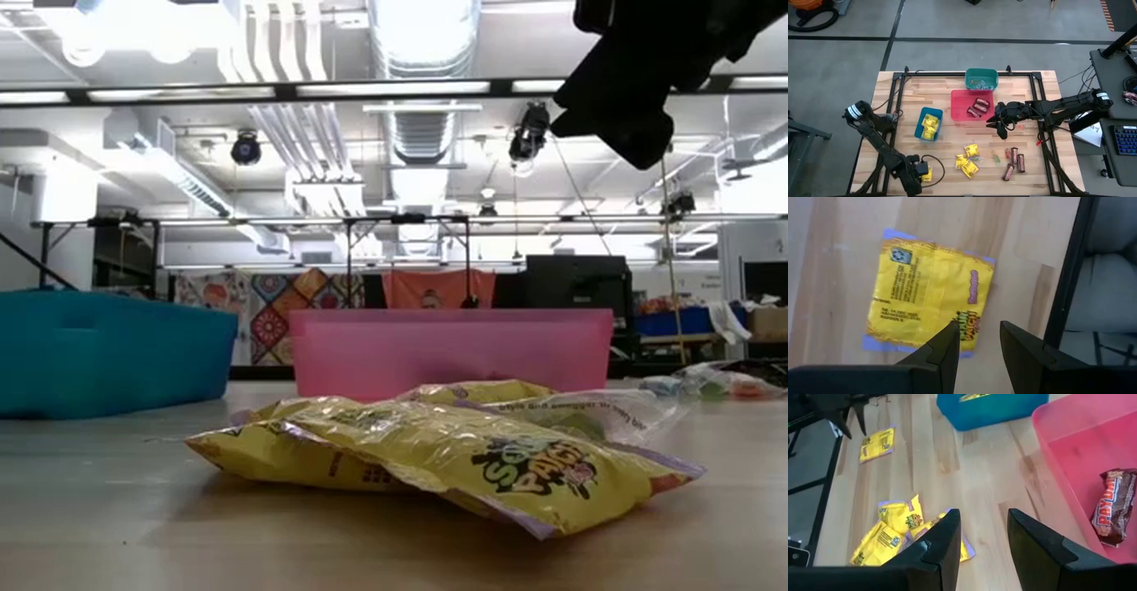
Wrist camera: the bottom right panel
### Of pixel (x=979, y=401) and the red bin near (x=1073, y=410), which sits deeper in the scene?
pixel (x=979, y=401)

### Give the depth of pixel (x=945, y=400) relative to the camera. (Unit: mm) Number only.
390

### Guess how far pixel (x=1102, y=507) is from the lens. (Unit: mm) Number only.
237

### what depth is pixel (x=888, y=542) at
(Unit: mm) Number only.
324

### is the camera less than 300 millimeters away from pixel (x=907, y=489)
nope

